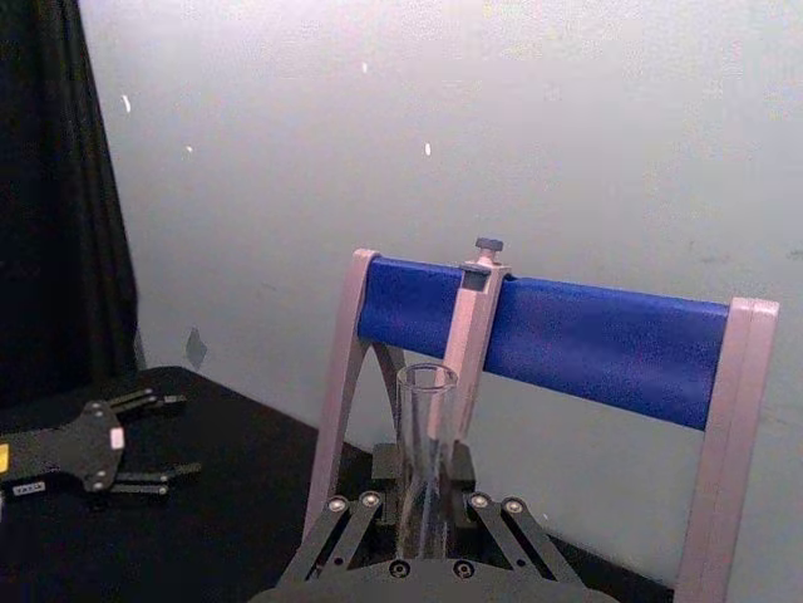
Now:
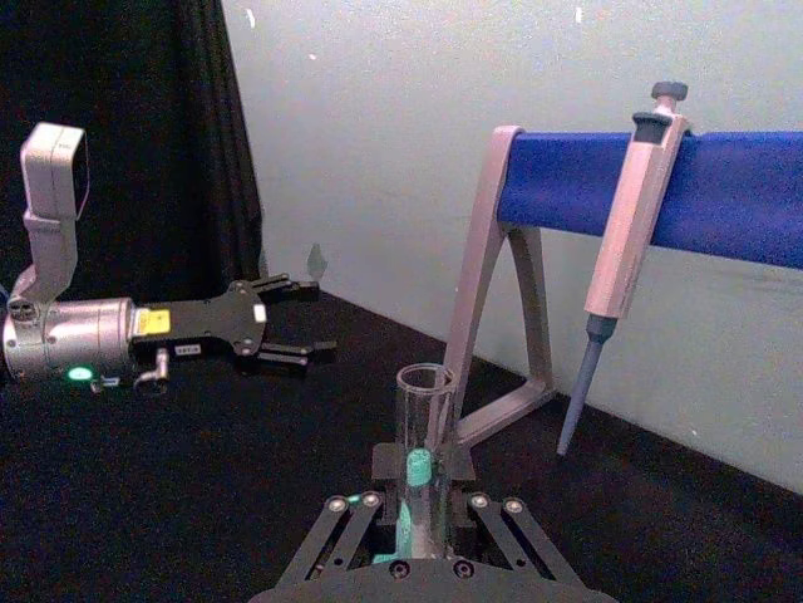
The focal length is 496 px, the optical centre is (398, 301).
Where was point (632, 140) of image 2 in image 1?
[461, 285]
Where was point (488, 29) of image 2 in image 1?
[354, 148]
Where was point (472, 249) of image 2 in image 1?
[335, 363]
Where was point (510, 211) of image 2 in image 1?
[368, 327]
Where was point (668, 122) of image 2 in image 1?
[487, 273]
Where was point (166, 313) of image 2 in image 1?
[5, 448]
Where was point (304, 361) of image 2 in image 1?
[164, 489]
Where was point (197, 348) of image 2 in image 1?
[41, 485]
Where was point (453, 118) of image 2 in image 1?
[325, 222]
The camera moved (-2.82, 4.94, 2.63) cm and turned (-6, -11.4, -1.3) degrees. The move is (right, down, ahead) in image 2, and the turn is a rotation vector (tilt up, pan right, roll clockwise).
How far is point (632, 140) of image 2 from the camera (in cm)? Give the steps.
In image 1: (461, 285)
Lens distortion: small
Without the rotation = (461, 285) rotated by (6, 11.4, 1.3) degrees = (567, 233)
Parallax in y = 233 - 140 = 93 px
Pixels from centre = 233 - 301 = -68 px
Depth = (focal length · move down - pixels from centre · move ahead) / parallax = (496 · 4.94 - (-68) · 2.63) / 93 = (2450.24 - (-178.84)) / 93 = 2629.08 / 93 = 28.3 cm
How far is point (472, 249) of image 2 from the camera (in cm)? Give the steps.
In image 1: (335, 363)
Lens distortion: small
Without the rotation = (335, 363) rotated by (6, 11.4, 1.3) degrees = (433, 310)
Parallax in y = 310 - 249 = 61 px
Pixels from centre = 310 - 301 = 9 px
Depth = (focal length · move down - pixels from centre · move ahead) / parallax = (496 · 4.94 - 9 · 2.63) / 61 = (2450.24 - 23.67) / 61 = 2426.57 / 61 = 39.8 cm
